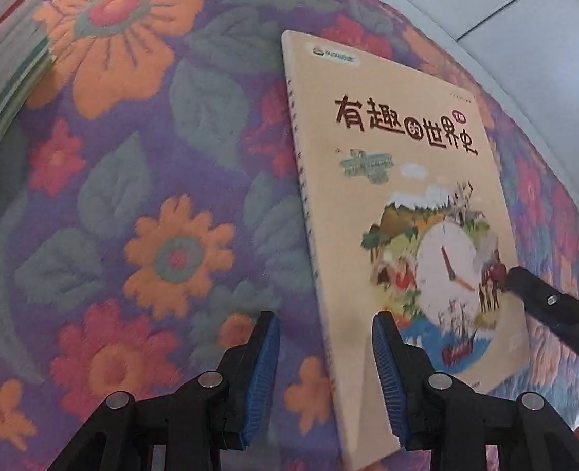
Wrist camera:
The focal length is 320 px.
Query: What is the distance between the camera and the floral quilt at pixel x=131, y=185, in centimetres?
Result: Approx. 10.8 cm.
Query: how far is it the floral quilt at pixel x=131, y=185 to the point at x=247, y=272
(Unit: centimetres)
Result: Approx. 5.6 cm.
Query: Estimate the camera's range to the point at x=514, y=222. (Unit: centimetres)
Result: Approx. 21.8 cm.
Query: farther from camera: the point at x=462, y=243 than the point at x=62, y=333? Answer yes or no.
Result: Yes.
Query: please estimate depth for the point at x=104, y=256
(Unit: centimetres)
Result: Approx. 9.8 cm.
Query: What's the camera depth reading for the point at x=247, y=272, in centimetres?
Result: Approx. 12.0 cm.
Query: Give the depth of the point at x=95, y=347 relative to the camera. (Unit: centimetres)
Result: Approx. 9.0 cm.
